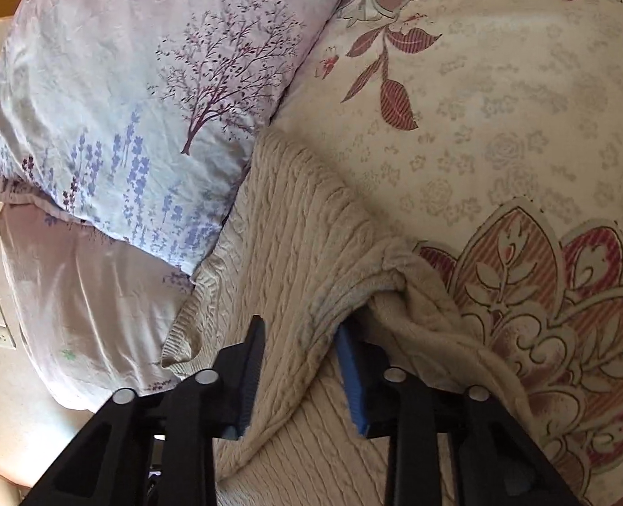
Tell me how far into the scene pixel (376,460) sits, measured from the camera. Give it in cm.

I'd estimate 9.5 centimeters.

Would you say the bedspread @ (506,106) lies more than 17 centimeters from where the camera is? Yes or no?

no

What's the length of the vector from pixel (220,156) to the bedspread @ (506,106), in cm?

Approximately 19.6 centimeters.

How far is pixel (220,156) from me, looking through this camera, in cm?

Somewhere near 20.6 centimeters.

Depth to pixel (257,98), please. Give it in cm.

It's about 18.3 centimeters away.

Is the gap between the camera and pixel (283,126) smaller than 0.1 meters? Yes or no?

no

